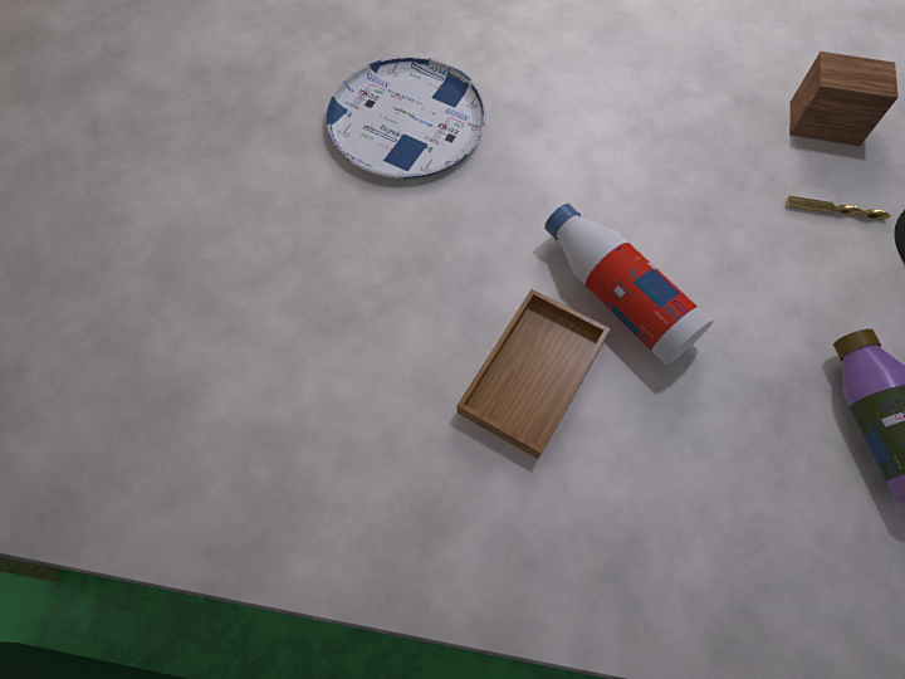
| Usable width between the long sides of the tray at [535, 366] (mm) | 65mm |
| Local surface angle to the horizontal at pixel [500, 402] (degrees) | 0 degrees |
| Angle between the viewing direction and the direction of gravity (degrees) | 26 degrees |
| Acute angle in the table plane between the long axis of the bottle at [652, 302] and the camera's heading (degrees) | 38 degrees |
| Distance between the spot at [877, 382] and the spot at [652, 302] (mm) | 171mm |
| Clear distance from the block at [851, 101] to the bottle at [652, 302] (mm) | 233mm |
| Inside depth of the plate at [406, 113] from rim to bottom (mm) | 9mm |
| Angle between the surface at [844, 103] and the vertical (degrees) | 0 degrees |
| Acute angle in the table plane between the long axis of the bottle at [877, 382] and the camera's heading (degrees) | 11 degrees |
